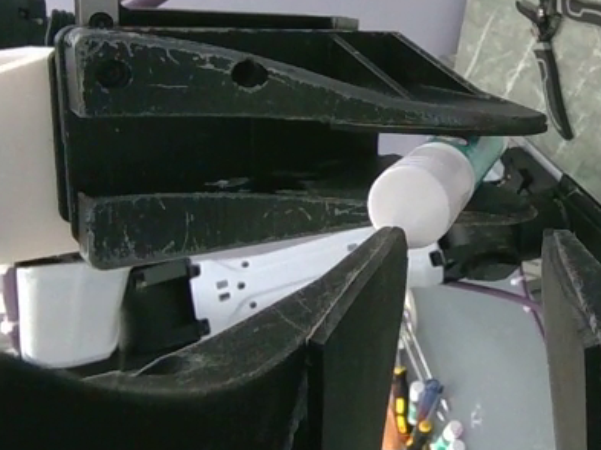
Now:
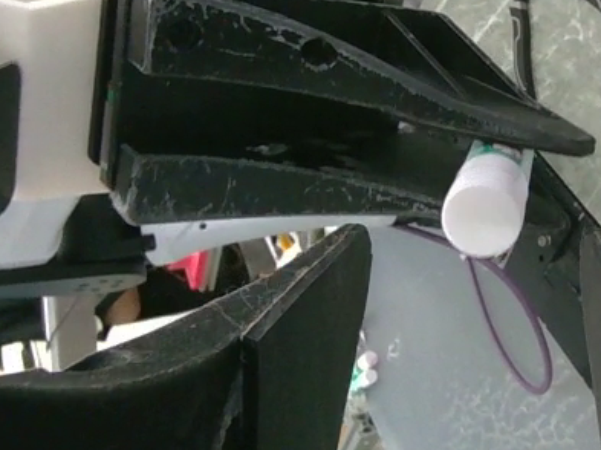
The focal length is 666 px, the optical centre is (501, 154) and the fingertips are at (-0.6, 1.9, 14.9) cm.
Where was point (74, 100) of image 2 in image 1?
[37, 161]
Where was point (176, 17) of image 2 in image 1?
[102, 58]
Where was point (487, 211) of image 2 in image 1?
[405, 190]
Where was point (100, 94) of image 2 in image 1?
[59, 150]
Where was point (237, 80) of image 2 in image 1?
[175, 113]
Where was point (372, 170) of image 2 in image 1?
[327, 186]
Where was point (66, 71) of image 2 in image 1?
[24, 133]
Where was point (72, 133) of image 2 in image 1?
[41, 195]
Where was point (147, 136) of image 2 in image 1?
[107, 185]
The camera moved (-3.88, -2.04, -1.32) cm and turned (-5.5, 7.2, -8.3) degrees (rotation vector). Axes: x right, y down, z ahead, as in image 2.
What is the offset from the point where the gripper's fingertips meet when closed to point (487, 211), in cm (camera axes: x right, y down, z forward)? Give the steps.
Same point in image 1: (405, 190)
Lens distortion: small
With the camera's turn undone = (405, 190) rotated by (5.5, -7.2, 8.3) degrees = (318, 105)
Disparity in x = 318 − 487 = -169 px
Pixels from centre = 318 − 501 = -183 px
Depth = (focal length × move right − pixels from centre × move ahead) / disparity = (666 × (-3.88) − (-183) × (-1.32)) / (-169) = (-2584.08 − 241.56) / (-169) = -2825.64 / (-169) = 16.7 cm
Right of the camera = (x − centre x) × depth / focal length = (487 − 501) × 16.7 / 666 = -0.4 cm
Down from the camera = (y − centre y) × depth / focal length = (211 − 154) × 16.7 / 666 = 1.4 cm
From the fingertips = (right, down, depth) − fingertips = (-0.4, 1.4, 16.7) − (-0.6, 1.9, 14.9) = (0.2, -0.5, 1.8) cm
Between the fingers? maybe
